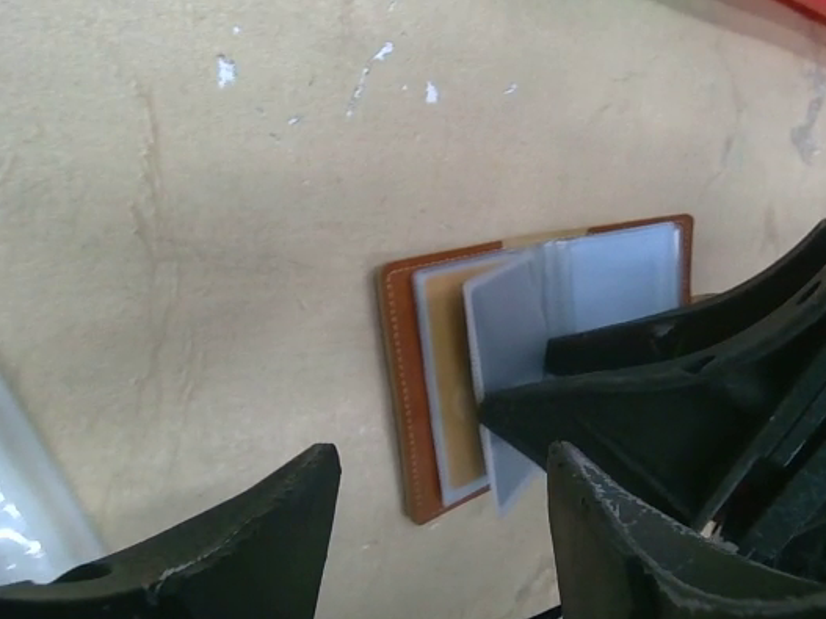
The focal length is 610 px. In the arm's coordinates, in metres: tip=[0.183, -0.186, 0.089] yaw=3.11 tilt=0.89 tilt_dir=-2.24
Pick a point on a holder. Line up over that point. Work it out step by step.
Holder: pixel (397, 380)
Where the gripper would land: (314, 396)
Offset right in the picture ≈ 0.029 m
Offset up in the picture ≈ 0.003 m
Picture right, in the arm's axes = (cos(yaw), sin(yaw)) = (cos(3.11), sin(3.11)) = (-1.000, 0.032)
Picture up, in the arm's axes = (-sin(yaw), cos(yaw)) = (-0.032, -1.000)
Move = offset right × picture right + offset up × picture up = 0.029 × (-1.000, 0.032) + 0.003 × (-0.032, -1.000) = (-0.029, -0.002) m
New position = tip + move = (0.183, -0.186) + (-0.029, -0.002) = (0.154, -0.188) m
Distance to move = √((-0.029)² + (-0.002)²) = 0.029 m
Lined up already (within 0.02 m)? 0.029 ≥ 0.02, so no
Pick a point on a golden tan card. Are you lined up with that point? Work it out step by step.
Golden tan card: pixel (456, 394)
Where the gripper would land: (314, 396)
Offset right in the picture ≈ 0.054 m
Offset up in the picture ≈ -0.005 m
Picture right, in the arm's axes = (cos(yaw), sin(yaw)) = (cos(3.11), sin(3.11)) = (-1.000, 0.032)
Picture up, in the arm's axes = (-sin(yaw), cos(yaw)) = (-0.032, -1.000)
Move = offset right × picture right + offset up × picture up = 0.054 × (-1.000, 0.032) + (-0.005) × (-0.032, -1.000) = (-0.054, 0.007) m
New position = tip + move = (0.183, -0.186) + (-0.054, 0.007) = (0.129, -0.179) m
Distance to move = √((-0.054)² + 0.007²) = 0.054 m
Lined up (within 0.02 m)? 0.054 ≥ 0.02, so no
